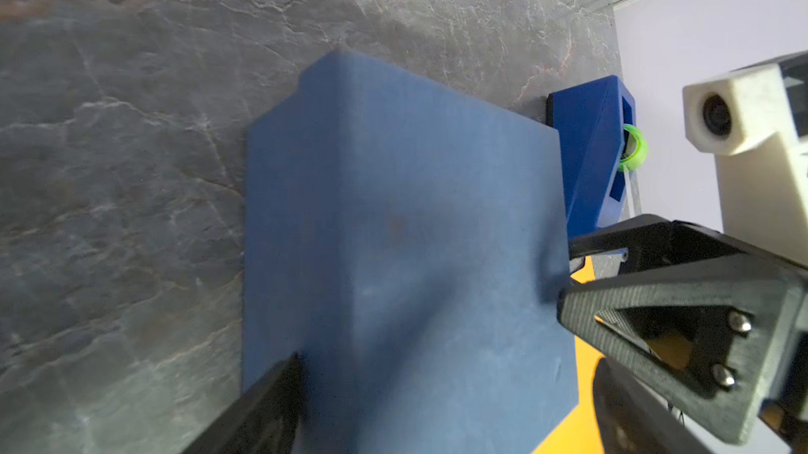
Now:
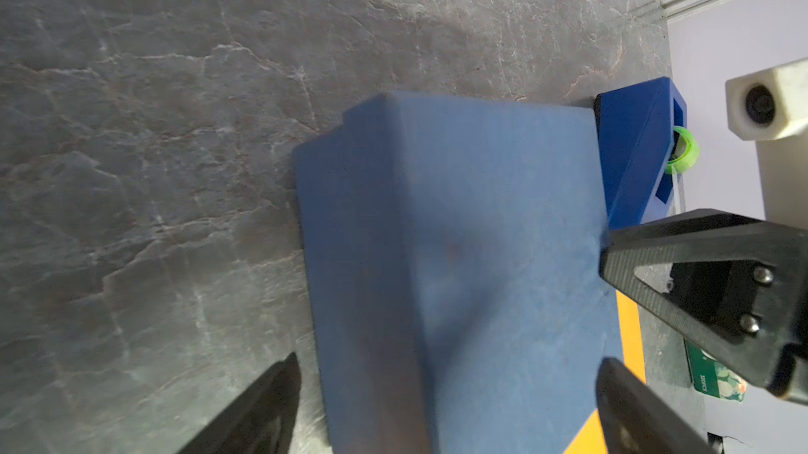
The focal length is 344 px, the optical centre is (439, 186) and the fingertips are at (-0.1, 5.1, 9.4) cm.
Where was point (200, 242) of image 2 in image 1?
[81, 352]
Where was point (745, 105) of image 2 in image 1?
[702, 114]
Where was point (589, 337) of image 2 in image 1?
[542, 358]
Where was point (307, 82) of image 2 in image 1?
[213, 132]
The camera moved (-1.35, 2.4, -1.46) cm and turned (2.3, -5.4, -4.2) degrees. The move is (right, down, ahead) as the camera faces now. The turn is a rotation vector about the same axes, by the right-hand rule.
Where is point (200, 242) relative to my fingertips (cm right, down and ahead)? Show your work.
In image 1: (81, 352)
Lens distortion: small
Without the rotation = (81, 352) rotated by (-2.3, 5.4, 4.2) degrees = (127, 330)
Disparity in y = 330 − 242 = 88 px
Pixels from centre = 330 − 186 = 144 px
Depth = (focal length × move down − pixels from centre × move ahead) ÷ disparity = (344 × 2.4 − 144 × (-1.46)) ÷ 88 = (825.6 − (-210.24)) ÷ 88 = 1035.84 ÷ 88 = 11.8 cm
Right of the camera = (x − centre x) × depth ÷ focal length = (200 − 439) × 11.8 ÷ 344 = -8.2 cm
Down from the camera = (y − centre y) × depth ÷ focal length = (242 − 186) × 11.8 ÷ 344 = 1.9 cm
Offset = (right, down, depth) − fingertips = (-8.2, 1.9, 11.8) − (-0.1, 5.1, 9.4) = (-8.1, -3.2, 2.4) cm
Between the fingers? no
